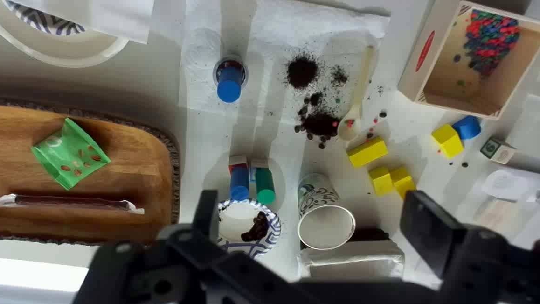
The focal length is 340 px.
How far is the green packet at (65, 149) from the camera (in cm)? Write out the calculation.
Real size: about 8.1 cm
Edge pixels: (52, 134), (87, 175)
Size in pixels = sqrt((87 - 52)^2 + (175 - 134)^2) = 54 px
Distance from the camera = focal length * real size / size in pixels = 340 * 8.1 / 54 = 51.0 cm
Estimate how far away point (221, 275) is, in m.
0.090
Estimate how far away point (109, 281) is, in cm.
9.4
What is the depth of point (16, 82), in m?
0.519
